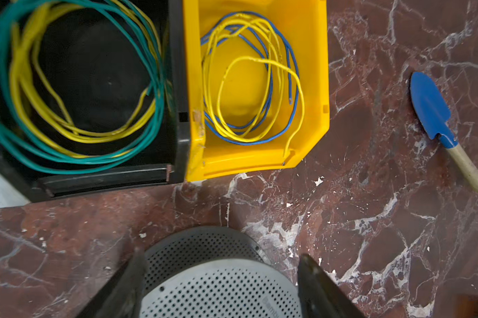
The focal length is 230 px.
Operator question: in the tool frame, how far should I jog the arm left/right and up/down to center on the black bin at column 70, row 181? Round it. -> In the end effector's frame, pointing the fingers straight at the black bin at column 70, row 181 calls for a shift of 11 cm to the left and 2 cm down.
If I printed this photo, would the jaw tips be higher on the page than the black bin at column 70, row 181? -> No.
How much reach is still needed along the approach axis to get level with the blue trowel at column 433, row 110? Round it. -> That'd be 26 cm.
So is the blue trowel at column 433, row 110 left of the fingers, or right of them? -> Right for the blue trowel at column 433, row 110.
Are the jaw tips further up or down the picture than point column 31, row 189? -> In the picture, the jaw tips appear further down.
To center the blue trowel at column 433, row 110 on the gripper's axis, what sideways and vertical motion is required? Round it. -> Go 32 cm to the right and 3 cm down.
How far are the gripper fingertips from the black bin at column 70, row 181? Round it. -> Roughly 14 cm.
